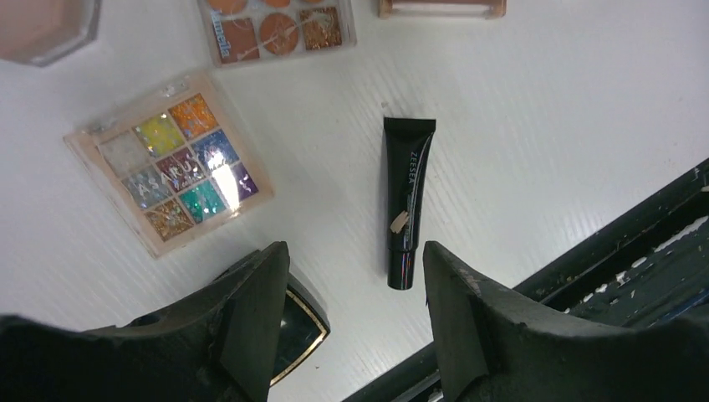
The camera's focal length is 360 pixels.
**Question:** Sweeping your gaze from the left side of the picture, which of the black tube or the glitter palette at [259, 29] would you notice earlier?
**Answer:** the glitter palette

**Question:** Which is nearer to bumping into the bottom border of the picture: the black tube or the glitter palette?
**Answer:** the black tube

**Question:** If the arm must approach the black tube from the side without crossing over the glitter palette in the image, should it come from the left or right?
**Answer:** right

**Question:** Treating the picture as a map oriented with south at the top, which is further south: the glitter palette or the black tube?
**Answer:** the glitter palette

